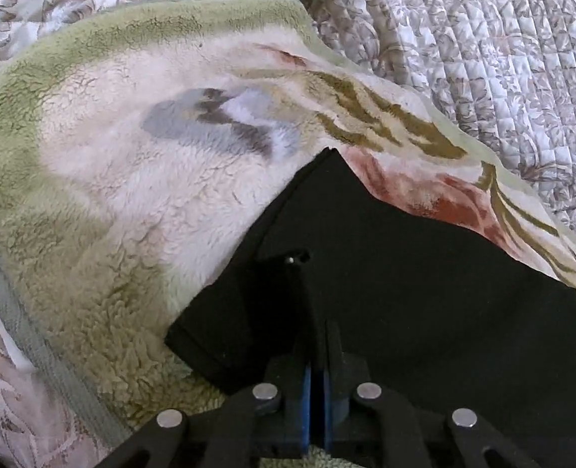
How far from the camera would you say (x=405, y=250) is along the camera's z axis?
167mm

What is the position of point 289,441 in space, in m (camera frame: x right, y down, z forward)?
(-0.001, 0.049, 0.061)

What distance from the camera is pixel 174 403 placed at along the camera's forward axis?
0.082 meters

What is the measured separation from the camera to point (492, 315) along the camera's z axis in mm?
157

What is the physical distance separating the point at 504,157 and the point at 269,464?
0.528 meters

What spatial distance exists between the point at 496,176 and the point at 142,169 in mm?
425

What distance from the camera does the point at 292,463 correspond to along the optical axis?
8.5cm

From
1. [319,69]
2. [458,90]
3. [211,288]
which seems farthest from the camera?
[458,90]

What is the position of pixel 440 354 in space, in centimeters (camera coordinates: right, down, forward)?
(7.7, 6.1, 13.3)

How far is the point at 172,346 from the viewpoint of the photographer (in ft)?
0.295

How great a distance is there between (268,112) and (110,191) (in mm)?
106

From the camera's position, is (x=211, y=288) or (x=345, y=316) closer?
(x=211, y=288)

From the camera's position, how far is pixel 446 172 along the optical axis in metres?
0.292

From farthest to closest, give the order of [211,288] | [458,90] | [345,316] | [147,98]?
[458,90] → [147,98] → [345,316] → [211,288]

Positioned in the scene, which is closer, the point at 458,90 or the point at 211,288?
the point at 211,288

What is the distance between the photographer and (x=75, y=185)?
0.369ft

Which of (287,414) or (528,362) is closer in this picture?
(287,414)

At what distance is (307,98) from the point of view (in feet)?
0.685

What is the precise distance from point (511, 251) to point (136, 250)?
12.21 inches

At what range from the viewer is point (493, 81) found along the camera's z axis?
357mm

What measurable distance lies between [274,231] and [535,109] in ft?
1.666

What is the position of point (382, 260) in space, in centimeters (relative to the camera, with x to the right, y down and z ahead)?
(5.0, 1.4, 15.7)

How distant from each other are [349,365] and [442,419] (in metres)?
0.033
